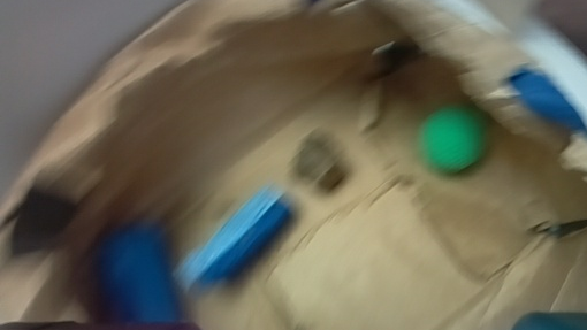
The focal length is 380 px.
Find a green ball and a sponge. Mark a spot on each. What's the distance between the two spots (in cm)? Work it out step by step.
Green ball: pixel (450, 139), depth ~ 22.5 cm
Sponge: pixel (235, 239), depth ~ 21.0 cm
Difference in the image plane ~ 13.7 cm
Depth difference = 22.5 - 21.0 = 1.5 cm
Distance = sqrt(difference in the image plane**2 + depth difference**2) = sqrt(13.7**2 + 1.5**2) = 13.8 cm
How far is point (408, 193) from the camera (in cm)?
24.5
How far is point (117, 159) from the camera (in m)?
0.20
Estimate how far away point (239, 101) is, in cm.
24.0
